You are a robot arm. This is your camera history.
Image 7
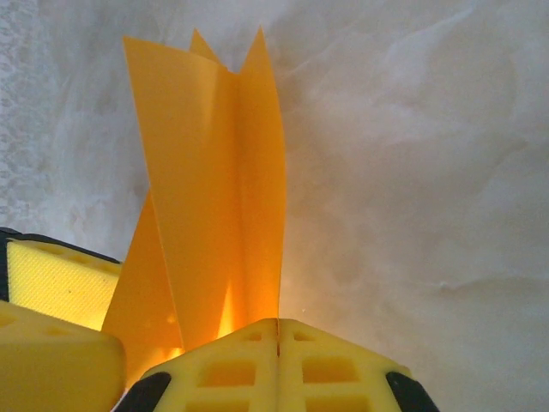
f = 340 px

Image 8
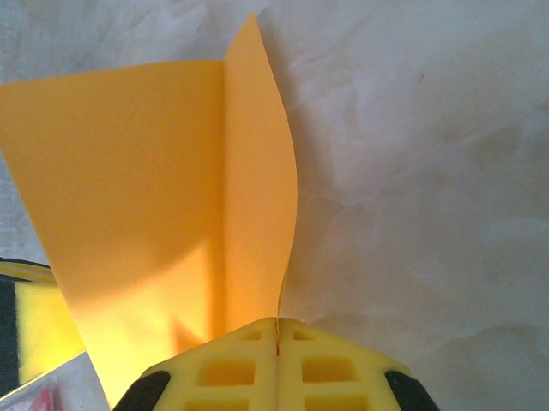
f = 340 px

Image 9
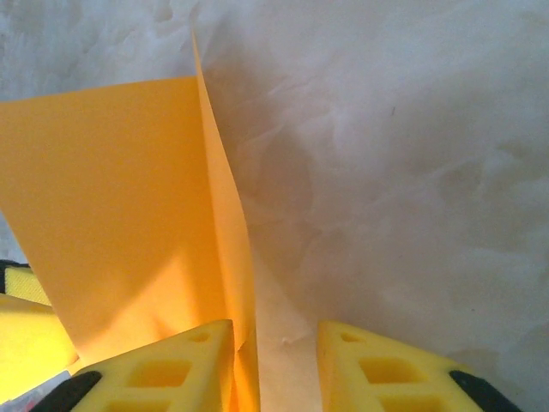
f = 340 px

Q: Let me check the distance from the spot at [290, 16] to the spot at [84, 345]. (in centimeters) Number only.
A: 12.7
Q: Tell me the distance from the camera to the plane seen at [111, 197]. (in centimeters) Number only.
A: 11.6
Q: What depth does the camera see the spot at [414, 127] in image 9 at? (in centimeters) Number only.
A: 8.1
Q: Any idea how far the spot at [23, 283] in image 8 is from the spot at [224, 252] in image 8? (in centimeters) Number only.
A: 7.1
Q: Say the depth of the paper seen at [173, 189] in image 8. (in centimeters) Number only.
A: 11.3
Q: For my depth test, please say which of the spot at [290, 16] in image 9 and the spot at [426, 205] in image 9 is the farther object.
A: spot at [290, 16] in image 9
